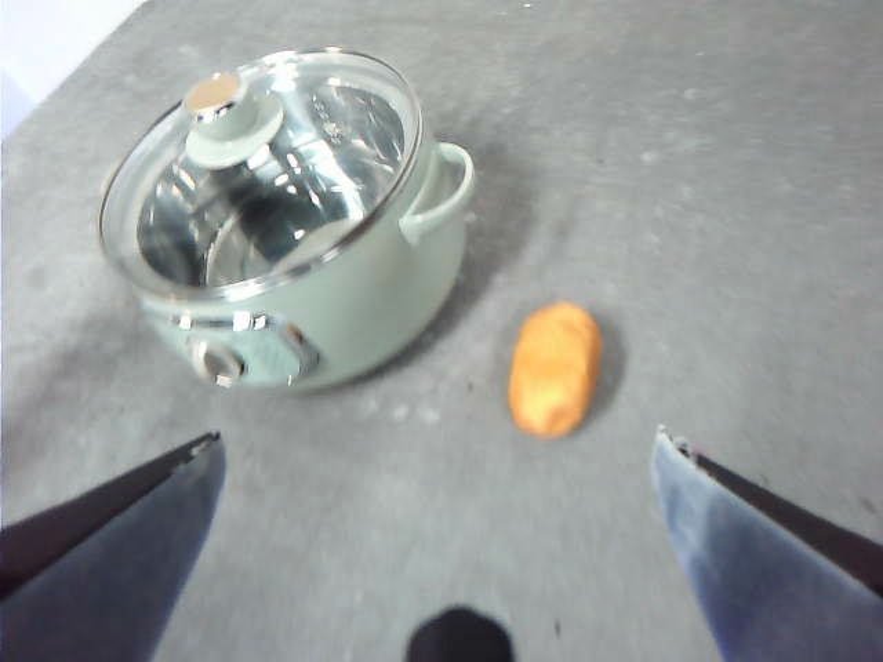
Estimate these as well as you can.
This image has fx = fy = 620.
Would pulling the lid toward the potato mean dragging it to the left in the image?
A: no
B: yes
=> A
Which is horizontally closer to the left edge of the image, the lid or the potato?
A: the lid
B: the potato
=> A
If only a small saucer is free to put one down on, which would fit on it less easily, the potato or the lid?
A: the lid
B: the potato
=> A
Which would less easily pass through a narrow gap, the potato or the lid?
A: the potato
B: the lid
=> B
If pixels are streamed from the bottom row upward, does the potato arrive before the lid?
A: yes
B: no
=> A
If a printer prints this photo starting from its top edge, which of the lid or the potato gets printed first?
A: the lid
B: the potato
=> A
